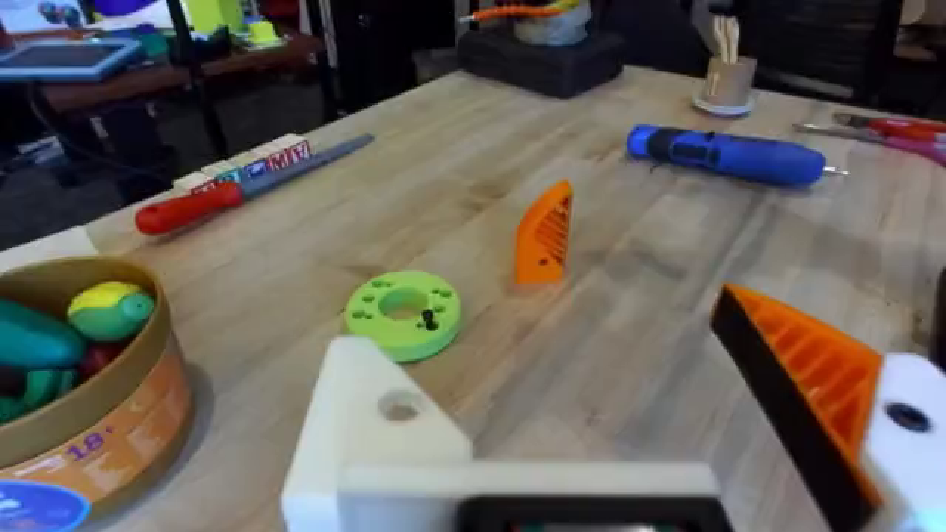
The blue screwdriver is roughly 4.5 cm across.
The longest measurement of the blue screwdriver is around 23.3 cm.
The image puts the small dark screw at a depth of 39.8 cm.
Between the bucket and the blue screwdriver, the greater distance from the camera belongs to the blue screwdriver.
